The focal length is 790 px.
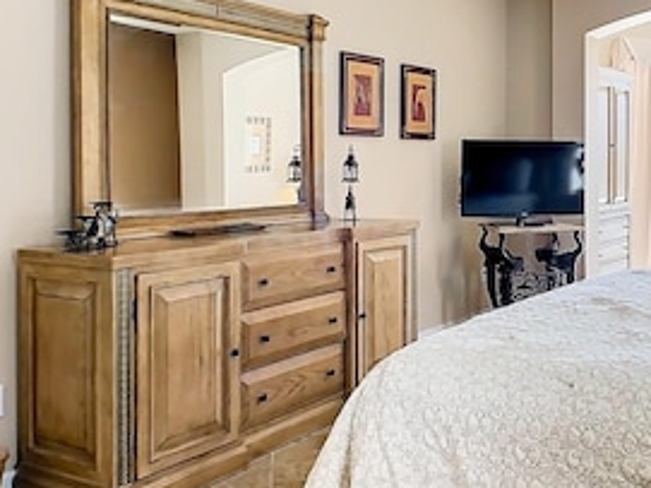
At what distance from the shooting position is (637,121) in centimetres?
740

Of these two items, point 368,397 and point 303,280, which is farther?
point 303,280

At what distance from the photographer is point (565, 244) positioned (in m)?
5.42

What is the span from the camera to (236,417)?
327 centimetres

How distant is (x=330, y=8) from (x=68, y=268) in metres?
2.11

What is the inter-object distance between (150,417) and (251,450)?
57 centimetres

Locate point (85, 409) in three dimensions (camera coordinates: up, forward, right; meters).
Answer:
(-0.55, 2.92, -0.78)

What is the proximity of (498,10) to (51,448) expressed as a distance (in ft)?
13.6

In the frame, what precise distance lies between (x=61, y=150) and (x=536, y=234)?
3377 mm

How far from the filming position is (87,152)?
320 centimetres

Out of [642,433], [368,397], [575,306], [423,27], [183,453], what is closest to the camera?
[642,433]

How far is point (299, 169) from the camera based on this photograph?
407 centimetres

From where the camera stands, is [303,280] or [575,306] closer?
[575,306]

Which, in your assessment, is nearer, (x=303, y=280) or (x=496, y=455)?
(x=496, y=455)

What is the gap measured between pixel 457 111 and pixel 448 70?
0.29 m

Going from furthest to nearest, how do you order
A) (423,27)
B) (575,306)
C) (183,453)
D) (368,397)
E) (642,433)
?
1. (423,27)
2. (183,453)
3. (575,306)
4. (368,397)
5. (642,433)

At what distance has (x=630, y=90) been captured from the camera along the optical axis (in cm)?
631

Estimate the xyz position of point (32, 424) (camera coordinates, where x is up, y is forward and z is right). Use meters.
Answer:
(-0.63, 3.13, -1.01)

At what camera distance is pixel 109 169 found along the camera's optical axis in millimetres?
3299

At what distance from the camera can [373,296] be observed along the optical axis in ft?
12.9

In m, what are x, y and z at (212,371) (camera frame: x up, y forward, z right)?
(-0.47, 3.15, -0.40)

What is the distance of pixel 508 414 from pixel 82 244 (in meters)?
1.92

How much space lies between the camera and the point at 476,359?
1.87 m
